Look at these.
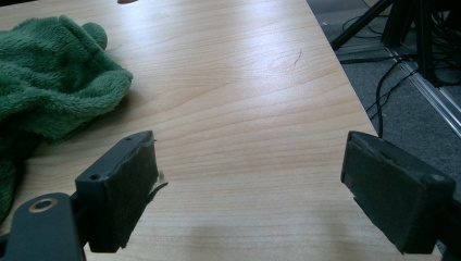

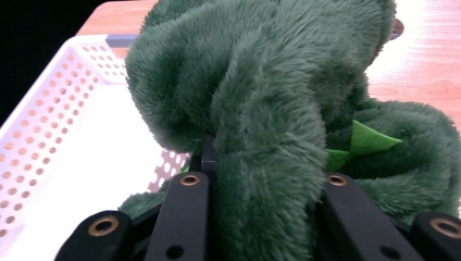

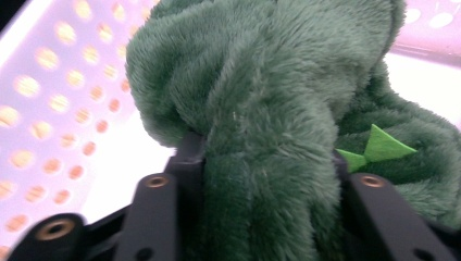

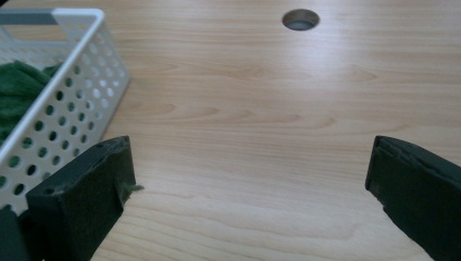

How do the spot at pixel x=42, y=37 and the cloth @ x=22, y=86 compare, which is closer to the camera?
cloth @ x=22, y=86
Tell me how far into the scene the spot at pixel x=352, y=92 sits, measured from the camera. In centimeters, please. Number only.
24.4
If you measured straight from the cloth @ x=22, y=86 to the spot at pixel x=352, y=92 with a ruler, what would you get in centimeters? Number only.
33.8
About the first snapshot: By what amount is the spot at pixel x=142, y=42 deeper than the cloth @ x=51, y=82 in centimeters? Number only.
8.8
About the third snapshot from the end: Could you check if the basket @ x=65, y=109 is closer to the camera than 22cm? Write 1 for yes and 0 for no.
0
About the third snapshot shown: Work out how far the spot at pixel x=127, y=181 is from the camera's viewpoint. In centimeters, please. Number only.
15.5
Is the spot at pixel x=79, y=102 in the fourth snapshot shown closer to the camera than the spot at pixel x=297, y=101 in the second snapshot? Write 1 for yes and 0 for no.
0
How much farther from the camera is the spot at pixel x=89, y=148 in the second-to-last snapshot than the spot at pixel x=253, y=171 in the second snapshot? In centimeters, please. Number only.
10.0
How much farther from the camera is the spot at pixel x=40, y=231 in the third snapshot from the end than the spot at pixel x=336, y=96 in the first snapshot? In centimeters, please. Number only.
11.7
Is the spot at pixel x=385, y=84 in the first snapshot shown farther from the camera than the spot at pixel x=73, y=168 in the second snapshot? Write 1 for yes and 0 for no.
1
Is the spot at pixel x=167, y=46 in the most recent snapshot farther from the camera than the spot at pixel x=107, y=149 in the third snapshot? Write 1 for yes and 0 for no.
1
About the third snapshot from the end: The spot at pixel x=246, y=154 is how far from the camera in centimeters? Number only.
7.0
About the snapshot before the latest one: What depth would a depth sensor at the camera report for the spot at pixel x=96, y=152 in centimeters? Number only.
16.6
